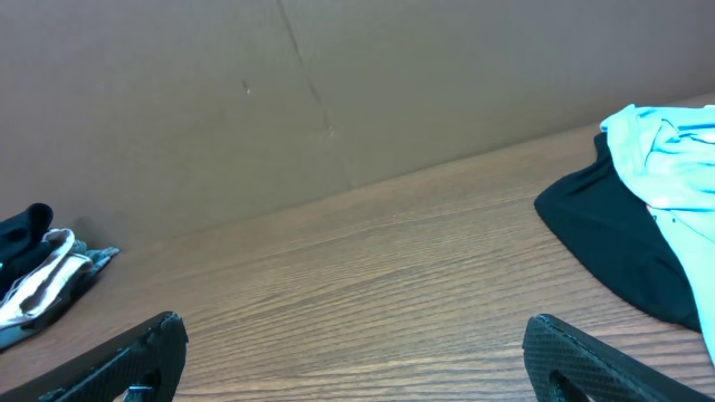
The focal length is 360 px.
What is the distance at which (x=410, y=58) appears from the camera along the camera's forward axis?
1.737 feet

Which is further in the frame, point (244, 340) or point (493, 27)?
point (493, 27)

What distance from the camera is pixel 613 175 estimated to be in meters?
0.41

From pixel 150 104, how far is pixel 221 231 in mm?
251

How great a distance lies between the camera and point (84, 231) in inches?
29.75

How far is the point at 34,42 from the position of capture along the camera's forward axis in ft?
1.80

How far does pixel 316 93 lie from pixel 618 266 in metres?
0.45

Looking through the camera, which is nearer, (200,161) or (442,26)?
(442,26)

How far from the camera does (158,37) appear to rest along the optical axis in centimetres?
53.5

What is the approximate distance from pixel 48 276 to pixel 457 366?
664mm

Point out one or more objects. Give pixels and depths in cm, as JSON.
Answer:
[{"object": "black garment", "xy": [610, 241], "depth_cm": 32.3}, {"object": "T-shirt", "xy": [670, 151], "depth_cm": 40.5}]

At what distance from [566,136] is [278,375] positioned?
51.7cm

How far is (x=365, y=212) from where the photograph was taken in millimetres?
554

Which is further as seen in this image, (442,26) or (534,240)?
(442,26)

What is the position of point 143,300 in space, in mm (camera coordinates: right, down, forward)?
(-320, 154, 546)

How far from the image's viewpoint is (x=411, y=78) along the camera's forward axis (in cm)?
54.4

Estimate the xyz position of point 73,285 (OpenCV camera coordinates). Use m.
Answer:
(-0.498, 0.153, 0.636)

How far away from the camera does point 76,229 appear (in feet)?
2.47
